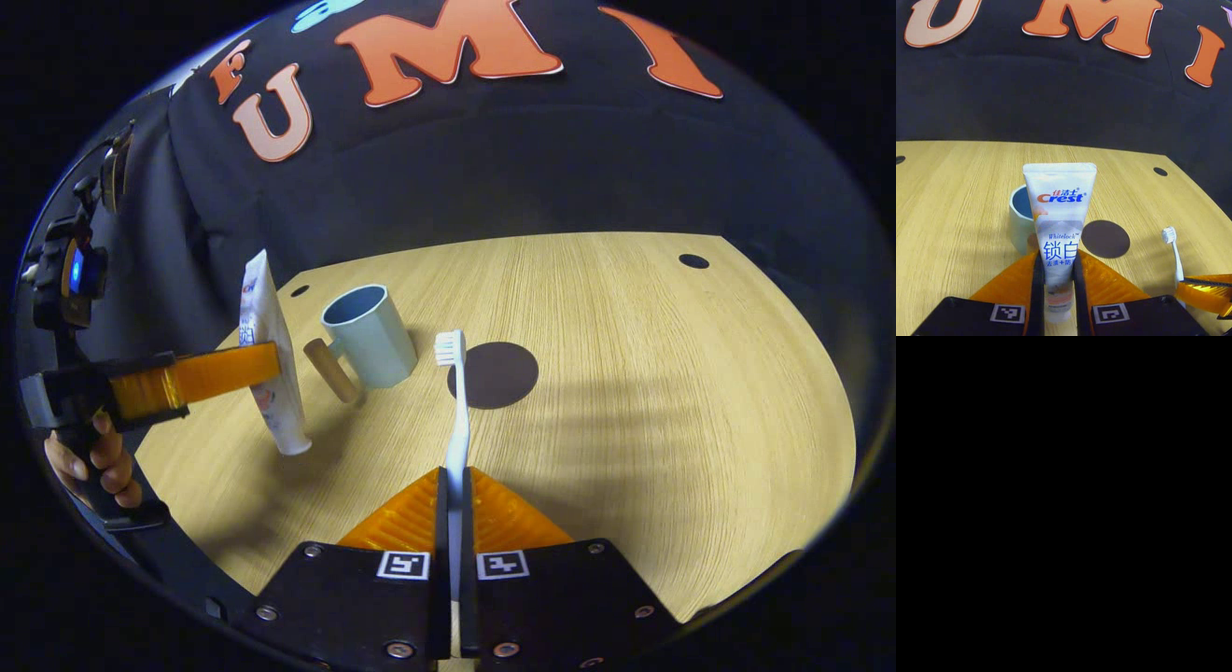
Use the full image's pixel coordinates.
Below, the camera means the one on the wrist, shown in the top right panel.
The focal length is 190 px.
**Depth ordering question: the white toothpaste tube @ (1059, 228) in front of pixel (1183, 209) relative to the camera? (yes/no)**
yes

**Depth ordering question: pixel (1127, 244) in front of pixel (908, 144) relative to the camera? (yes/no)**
yes

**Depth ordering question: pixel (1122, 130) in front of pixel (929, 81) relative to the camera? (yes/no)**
no

